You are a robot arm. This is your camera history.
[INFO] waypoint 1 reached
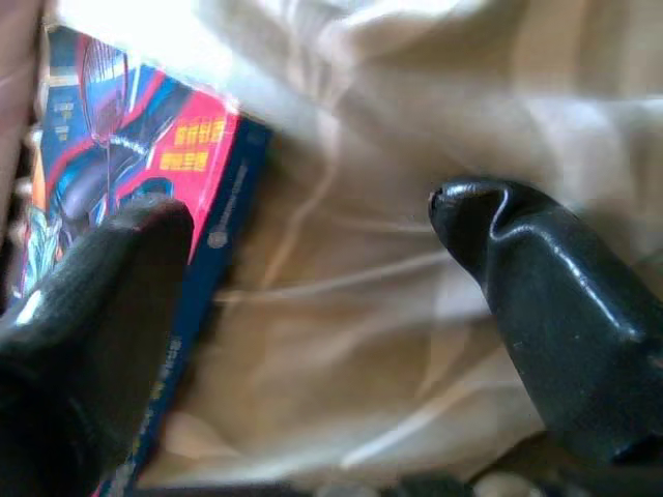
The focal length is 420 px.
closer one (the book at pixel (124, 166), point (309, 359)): point (309, 359)
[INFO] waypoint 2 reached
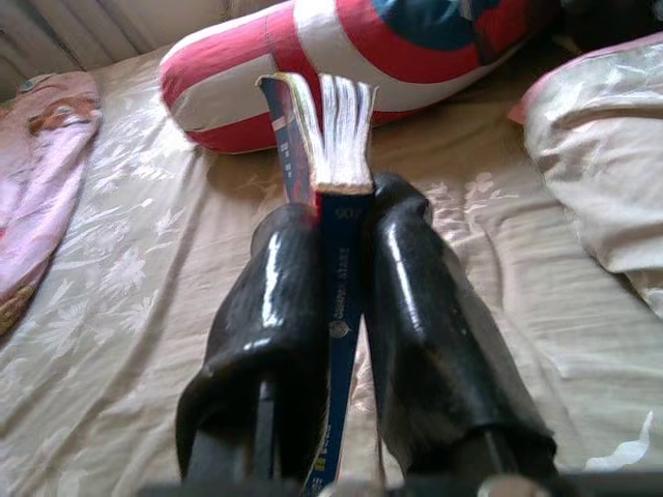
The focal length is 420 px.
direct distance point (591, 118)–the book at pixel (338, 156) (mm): 439
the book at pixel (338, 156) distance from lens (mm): 84
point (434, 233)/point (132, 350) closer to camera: point (434, 233)
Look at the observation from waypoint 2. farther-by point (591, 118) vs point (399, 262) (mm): 348
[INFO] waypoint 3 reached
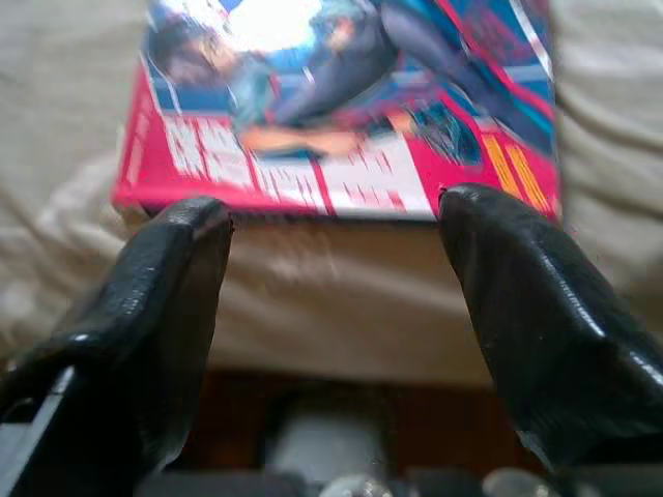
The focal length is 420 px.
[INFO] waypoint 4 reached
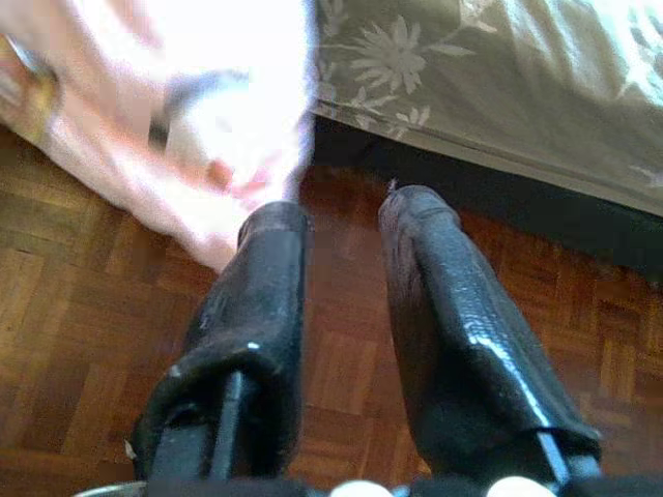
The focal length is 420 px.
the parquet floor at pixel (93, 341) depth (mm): 623
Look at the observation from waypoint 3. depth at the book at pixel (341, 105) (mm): 197
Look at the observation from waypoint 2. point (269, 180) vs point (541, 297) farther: point (269, 180)
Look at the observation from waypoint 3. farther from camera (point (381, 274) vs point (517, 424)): point (381, 274)
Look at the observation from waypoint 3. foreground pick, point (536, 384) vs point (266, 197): point (536, 384)
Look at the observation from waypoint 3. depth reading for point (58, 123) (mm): 227
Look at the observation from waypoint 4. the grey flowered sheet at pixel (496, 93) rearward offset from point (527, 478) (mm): 427
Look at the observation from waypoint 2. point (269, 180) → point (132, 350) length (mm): 323
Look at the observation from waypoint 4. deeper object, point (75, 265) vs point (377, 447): point (377, 447)
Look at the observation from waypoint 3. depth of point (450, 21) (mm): 199
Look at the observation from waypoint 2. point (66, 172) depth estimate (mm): 855
